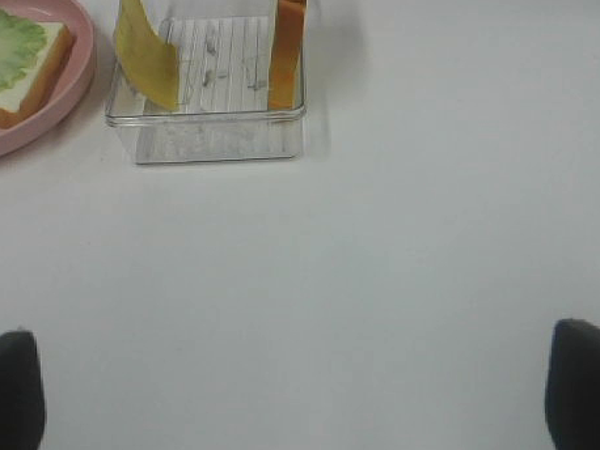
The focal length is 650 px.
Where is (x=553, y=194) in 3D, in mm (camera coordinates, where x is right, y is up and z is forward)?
(163, 20, 427)

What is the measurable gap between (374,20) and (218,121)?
202 mm

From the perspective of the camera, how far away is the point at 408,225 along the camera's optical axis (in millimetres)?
418

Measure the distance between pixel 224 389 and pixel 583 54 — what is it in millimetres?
373

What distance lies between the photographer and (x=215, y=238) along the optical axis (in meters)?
0.419

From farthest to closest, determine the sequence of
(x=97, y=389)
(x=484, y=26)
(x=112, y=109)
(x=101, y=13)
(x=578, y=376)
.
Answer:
(x=101, y=13), (x=484, y=26), (x=112, y=109), (x=97, y=389), (x=578, y=376)

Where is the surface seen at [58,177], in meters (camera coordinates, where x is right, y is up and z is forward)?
(-0.170, 0.034, 0.459)

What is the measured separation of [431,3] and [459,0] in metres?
0.023

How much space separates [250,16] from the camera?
56.4 cm

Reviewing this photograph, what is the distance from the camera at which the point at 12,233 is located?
0.431 m

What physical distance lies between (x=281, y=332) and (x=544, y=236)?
0.568 ft

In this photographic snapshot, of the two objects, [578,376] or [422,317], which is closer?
[578,376]

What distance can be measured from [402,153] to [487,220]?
77mm

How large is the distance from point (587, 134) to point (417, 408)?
238 millimetres

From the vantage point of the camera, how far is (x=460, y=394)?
1.143 ft

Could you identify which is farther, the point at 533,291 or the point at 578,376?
the point at 533,291

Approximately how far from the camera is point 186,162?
0.461m

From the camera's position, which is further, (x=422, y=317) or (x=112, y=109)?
(x=112, y=109)

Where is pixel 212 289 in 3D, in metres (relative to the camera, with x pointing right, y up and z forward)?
(-0.053, -0.039, 0.395)

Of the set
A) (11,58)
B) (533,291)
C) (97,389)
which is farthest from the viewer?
(11,58)

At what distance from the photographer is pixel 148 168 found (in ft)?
1.511

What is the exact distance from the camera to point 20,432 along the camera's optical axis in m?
0.110

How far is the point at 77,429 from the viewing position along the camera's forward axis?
0.347 m
